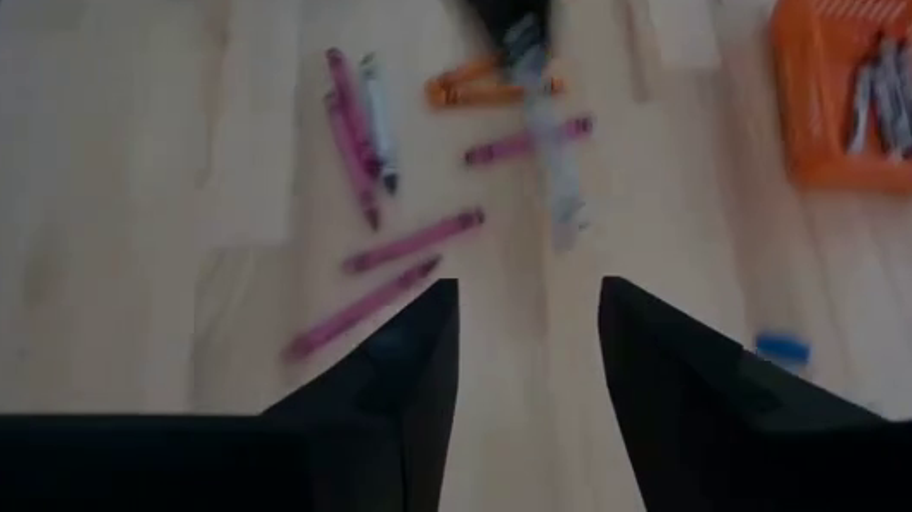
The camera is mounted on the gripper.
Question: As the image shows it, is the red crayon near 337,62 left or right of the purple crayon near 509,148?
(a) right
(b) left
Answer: b

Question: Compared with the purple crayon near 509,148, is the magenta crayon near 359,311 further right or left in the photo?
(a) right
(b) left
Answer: b

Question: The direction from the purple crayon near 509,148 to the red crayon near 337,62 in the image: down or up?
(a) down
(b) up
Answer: b

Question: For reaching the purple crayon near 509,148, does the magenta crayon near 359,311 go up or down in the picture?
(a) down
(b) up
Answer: b

